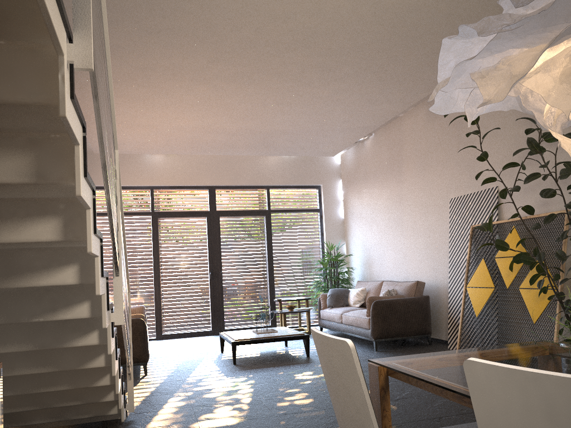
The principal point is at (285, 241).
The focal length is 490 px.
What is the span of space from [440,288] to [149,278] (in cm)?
531

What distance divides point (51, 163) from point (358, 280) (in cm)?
847

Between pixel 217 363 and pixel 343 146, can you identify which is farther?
pixel 343 146

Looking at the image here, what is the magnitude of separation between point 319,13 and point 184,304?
6.43 metres

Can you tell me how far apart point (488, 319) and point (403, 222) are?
8.82 ft

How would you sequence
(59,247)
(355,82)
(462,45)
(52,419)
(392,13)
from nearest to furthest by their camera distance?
(462,45) < (59,247) < (52,419) < (392,13) < (355,82)

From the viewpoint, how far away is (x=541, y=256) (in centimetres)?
446

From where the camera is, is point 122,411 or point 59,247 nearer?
point 59,247

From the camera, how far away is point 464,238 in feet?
21.0

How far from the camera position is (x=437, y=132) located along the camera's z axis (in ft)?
22.9

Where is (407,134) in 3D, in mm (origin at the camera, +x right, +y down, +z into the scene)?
(1919, -1689, 7779)

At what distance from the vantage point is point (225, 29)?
459 centimetres

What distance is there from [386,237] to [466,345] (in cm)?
298

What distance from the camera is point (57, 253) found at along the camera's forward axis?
2167 mm

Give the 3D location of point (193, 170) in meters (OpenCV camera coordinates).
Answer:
(-1.78, -1.36, 9.54)

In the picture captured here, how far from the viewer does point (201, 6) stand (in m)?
4.19

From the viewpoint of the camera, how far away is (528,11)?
1.55 metres

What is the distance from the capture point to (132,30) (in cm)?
452

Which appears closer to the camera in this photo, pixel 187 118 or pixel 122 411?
pixel 122 411

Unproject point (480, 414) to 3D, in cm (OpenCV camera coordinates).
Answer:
(45, 40, 114)

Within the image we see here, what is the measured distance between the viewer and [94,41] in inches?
65.6

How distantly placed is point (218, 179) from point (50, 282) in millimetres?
7646

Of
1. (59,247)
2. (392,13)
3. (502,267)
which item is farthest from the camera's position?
(502,267)
